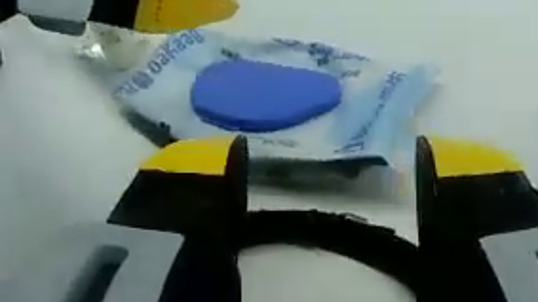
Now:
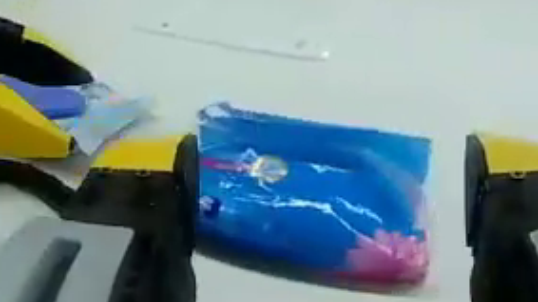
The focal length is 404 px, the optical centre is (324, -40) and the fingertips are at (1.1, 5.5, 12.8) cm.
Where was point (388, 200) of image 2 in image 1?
out of view
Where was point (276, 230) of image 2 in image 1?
out of view
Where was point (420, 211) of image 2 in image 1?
out of view
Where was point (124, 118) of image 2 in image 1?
[413, 98]
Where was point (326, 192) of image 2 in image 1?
out of view
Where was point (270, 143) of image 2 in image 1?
out of view
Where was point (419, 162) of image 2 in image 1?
out of view
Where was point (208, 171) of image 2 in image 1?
out of view
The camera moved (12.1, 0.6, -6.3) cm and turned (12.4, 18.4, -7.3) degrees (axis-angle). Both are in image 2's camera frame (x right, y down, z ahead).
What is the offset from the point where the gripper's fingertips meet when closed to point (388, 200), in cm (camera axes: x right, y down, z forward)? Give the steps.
In image 1: out of view, so can't triangulate
Depth by eye: about 16.9 cm
Right of the camera: about 3.1 cm
Down from the camera: about 11.6 cm
From the fingertips = (right, down, depth) - fingertips = (3.1, 11.6, 16.9) - (1.1, 5.5, 12.8) = (2.0, 6.1, 4.1) cm
Between the fingers? no
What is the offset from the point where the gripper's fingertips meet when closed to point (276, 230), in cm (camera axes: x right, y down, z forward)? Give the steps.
In image 1: out of view, so can't triangulate
Depth by eye: about 15.6 cm
Right of the camera: about -2.2 cm
Down from the camera: about 12.6 cm
From the fingertips = (right, down, depth) - fingertips = (-2.2, 12.6, 15.6) - (1.1, 5.5, 12.8) = (-3.3, 7.1, 2.8) cm
Between the fingers? no
